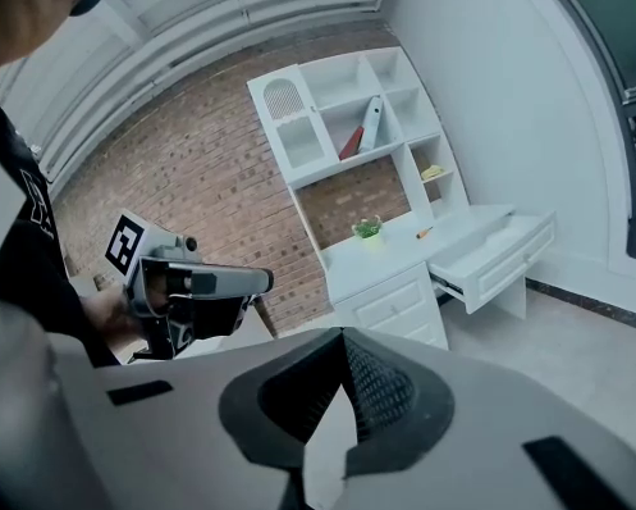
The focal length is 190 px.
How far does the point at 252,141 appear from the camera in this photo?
1.18 metres

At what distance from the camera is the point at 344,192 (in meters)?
1.25

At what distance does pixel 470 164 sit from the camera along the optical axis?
3.525 feet

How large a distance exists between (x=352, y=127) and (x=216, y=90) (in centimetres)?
107.3

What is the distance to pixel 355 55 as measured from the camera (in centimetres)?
78.8

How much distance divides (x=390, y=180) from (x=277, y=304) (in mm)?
1213

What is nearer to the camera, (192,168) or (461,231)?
(461,231)

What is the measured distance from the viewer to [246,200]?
1259mm

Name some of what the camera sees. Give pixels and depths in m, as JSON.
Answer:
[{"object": "screwdriver", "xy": [425, 232], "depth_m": 0.897}, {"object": "drawer", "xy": [499, 255], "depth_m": 0.463}]

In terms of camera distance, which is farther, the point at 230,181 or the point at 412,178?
the point at 230,181

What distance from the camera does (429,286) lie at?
2.291ft

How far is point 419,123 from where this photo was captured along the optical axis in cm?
100.9

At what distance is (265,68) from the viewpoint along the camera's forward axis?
1057 mm

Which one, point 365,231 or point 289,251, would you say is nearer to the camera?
point 365,231

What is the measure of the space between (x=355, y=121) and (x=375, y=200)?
0.56 meters

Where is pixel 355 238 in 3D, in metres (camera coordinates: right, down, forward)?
(0.249, -0.107, 1.283)

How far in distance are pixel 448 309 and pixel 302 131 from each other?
1.60 m

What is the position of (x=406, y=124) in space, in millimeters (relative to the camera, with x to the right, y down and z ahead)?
(598, -907, 1078)
